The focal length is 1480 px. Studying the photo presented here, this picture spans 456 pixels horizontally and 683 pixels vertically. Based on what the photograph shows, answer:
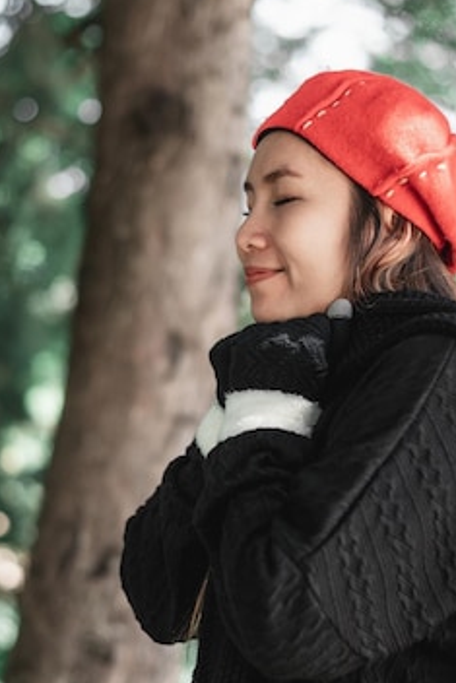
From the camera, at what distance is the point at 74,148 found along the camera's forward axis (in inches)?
288

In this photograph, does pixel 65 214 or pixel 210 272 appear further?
pixel 65 214

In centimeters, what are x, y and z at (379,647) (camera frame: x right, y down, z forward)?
(17, 34, 162)

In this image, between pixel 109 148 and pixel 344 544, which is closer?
pixel 344 544

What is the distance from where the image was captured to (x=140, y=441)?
4732 millimetres

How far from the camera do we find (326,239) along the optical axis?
194cm

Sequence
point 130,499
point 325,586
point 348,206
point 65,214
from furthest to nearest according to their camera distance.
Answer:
point 65,214 > point 130,499 > point 348,206 > point 325,586

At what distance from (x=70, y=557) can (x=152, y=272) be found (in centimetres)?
96

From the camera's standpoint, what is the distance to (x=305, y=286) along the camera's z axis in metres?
1.94

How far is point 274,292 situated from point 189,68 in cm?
309

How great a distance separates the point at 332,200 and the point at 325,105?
0.44ft

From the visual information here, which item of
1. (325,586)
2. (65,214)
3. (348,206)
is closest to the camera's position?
(325,586)

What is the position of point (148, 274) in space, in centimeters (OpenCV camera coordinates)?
(-26, -22, 481)

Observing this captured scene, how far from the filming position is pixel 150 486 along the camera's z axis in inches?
186

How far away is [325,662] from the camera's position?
63.0 inches

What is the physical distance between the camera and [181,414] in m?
4.78

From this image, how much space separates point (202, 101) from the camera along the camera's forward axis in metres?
4.93

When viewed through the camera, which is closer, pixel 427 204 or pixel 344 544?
pixel 344 544

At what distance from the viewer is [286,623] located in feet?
5.17

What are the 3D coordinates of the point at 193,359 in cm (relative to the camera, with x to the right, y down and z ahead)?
(-11, 6, 483)

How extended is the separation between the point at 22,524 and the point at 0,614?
558 mm

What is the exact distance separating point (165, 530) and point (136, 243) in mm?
2984

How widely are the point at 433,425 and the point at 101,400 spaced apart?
3.16 metres
